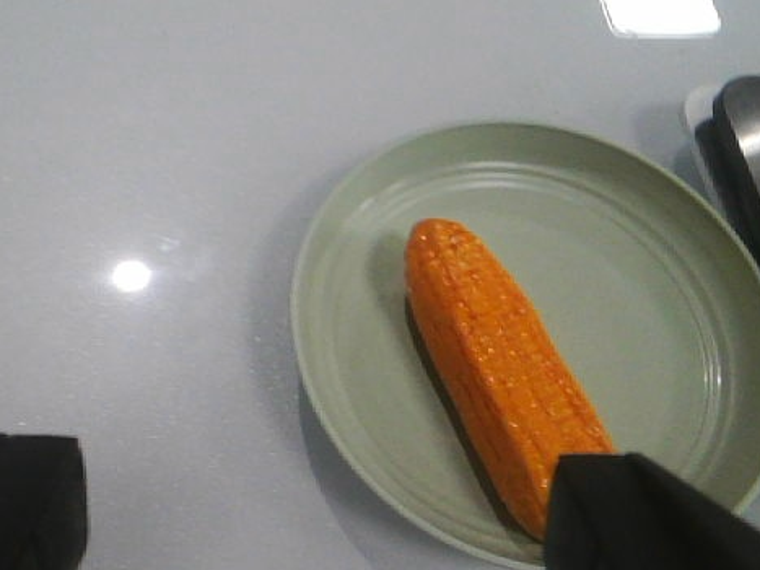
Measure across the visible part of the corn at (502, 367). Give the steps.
Physical span ≈ 4.2 cm
Edges: (451, 397), (551, 341)
Apparent span = √((551 - 451)² + (397 - 341)²) = 115 px
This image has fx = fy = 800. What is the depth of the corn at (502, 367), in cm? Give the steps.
Distance = focal length × physical span / apparent span = 800 × 4.2 / 115 = 29.2 cm
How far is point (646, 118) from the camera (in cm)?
40.9
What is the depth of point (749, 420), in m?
0.310
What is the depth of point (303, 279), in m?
0.315
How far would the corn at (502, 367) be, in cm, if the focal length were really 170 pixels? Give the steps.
Distance = focal length × physical span / apparent span = 170 × 4.2 / 115 = 6.2 cm
